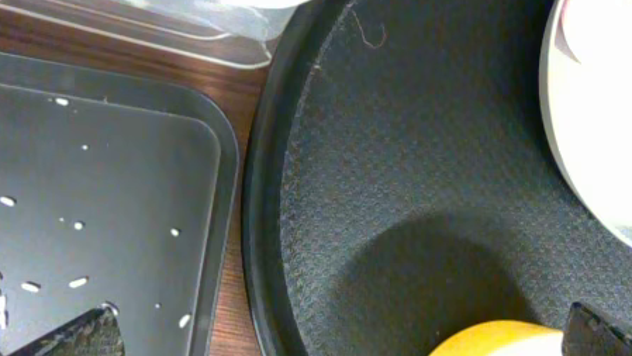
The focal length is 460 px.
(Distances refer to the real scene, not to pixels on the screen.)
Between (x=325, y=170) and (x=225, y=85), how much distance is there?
57 mm

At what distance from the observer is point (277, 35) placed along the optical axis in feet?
0.641

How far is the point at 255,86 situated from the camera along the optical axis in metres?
0.200

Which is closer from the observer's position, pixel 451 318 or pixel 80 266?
pixel 80 266

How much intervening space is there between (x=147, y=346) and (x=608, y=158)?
0.235m

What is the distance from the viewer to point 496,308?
22.1cm

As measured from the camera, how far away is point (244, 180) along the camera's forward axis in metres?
0.191

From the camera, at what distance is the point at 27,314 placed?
0.643ft

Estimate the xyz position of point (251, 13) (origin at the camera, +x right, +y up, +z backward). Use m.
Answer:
(-0.026, 0.068, -0.190)

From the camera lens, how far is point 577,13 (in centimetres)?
19.0

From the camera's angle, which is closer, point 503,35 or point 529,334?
point 529,334

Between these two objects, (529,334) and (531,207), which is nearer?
(529,334)

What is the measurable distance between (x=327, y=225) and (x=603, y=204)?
0.455 ft

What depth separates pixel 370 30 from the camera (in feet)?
0.667

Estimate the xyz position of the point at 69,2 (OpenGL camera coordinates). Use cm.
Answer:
(-9.8, 7.1, -18.7)

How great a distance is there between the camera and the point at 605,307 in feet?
0.749

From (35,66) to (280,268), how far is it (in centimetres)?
13.0

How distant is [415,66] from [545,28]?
0.224 ft

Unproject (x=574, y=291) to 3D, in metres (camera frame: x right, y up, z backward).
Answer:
(0.133, -0.058, -0.225)

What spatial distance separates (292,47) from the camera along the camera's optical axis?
0.604 ft

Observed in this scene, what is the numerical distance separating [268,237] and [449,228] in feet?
0.281
